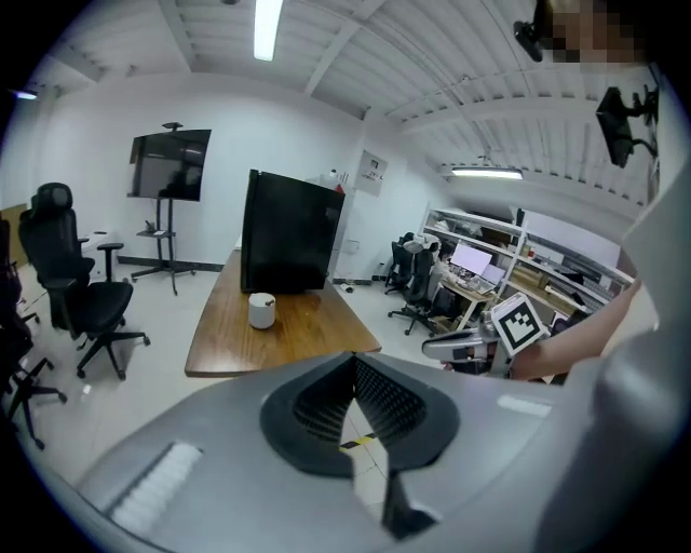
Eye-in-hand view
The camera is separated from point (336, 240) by 2.06 m.
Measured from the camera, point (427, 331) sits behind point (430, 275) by 0.32 m.
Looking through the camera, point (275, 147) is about 1.65 m away.
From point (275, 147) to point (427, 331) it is 3.15 m.
